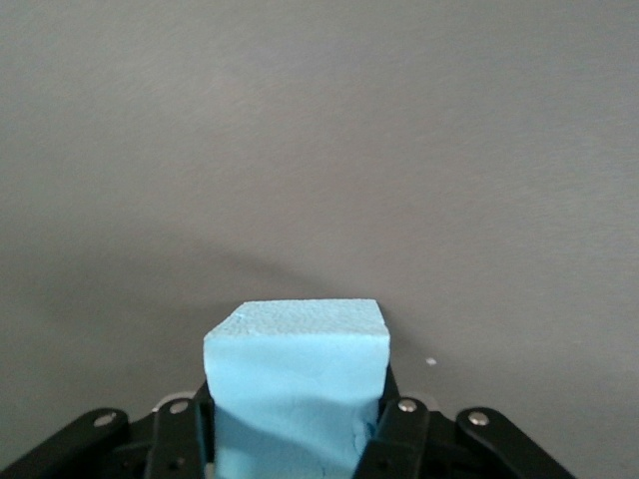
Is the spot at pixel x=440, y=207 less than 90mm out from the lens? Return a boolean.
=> false
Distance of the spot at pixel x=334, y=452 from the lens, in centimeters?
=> 12.0cm
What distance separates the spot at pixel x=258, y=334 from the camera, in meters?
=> 0.119m
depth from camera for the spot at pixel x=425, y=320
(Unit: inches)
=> 6.8in
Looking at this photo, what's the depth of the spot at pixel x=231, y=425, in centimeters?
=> 12.0cm
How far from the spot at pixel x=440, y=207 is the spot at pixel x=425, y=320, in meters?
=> 0.051m
